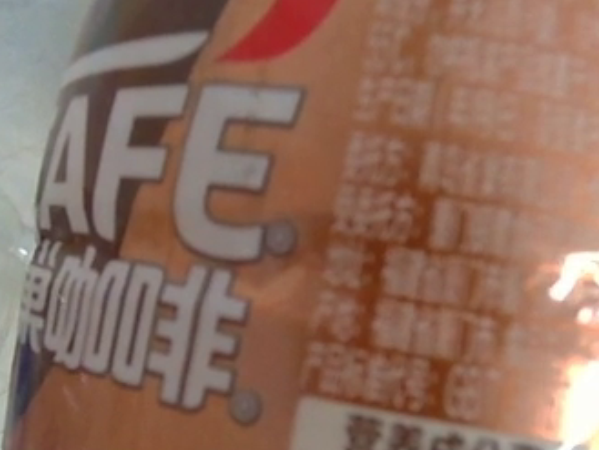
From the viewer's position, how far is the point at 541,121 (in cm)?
5.0

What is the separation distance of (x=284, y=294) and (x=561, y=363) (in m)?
0.019

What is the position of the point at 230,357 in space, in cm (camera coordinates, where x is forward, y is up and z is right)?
(4.8, -0.9, -0.5)

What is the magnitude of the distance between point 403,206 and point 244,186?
1.1 cm

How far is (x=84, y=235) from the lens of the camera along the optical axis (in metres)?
0.057

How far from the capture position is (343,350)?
0.047 meters

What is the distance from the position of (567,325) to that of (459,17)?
0.87 inches

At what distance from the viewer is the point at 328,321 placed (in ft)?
0.155

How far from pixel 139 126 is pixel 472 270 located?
1.07 inches

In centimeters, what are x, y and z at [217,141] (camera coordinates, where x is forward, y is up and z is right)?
(5.3, 0.6, -0.6)

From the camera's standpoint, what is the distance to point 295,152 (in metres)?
0.051

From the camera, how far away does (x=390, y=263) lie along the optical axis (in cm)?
4.7

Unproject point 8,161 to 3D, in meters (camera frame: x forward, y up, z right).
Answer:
(0.446, 0.040, -0.182)

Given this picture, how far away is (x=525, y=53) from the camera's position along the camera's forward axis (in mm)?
51

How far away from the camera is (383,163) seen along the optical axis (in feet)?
0.161

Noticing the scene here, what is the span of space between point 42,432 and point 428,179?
36 millimetres

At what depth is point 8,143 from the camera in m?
0.457
